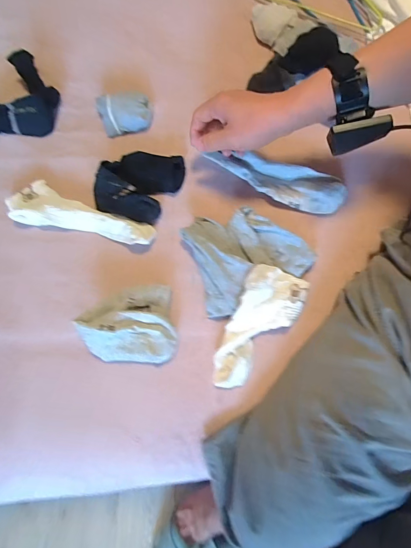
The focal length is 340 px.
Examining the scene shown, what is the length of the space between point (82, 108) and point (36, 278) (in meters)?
0.311

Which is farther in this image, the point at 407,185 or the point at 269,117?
the point at 407,185

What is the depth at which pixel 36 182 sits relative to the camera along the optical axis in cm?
54.4

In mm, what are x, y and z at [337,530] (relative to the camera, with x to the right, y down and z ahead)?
(148, 280, 401)

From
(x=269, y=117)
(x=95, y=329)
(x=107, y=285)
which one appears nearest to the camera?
(x=269, y=117)

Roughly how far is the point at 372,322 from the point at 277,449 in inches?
7.37

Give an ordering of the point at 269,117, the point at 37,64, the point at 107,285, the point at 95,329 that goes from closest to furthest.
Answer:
the point at 269,117 → the point at 95,329 → the point at 107,285 → the point at 37,64

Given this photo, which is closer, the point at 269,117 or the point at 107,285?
the point at 269,117

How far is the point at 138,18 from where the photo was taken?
62.1 cm

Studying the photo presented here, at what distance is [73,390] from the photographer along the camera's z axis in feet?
1.566

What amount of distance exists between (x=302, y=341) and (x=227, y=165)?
281 mm

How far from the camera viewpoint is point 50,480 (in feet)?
1.611

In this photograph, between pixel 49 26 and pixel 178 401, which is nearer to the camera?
pixel 178 401

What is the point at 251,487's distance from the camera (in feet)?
1.384

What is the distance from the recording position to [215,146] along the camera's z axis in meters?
0.431

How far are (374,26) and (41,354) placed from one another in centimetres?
77.4

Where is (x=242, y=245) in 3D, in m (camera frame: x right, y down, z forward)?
(0.055, -0.043, 0.483)

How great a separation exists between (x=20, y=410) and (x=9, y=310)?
0.431 ft

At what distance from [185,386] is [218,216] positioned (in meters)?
0.245

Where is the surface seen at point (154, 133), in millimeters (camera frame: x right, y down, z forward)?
(-85, -239, 560)

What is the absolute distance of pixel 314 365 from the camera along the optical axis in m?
0.433

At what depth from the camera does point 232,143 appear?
415 millimetres

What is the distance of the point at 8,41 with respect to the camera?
2.123 ft
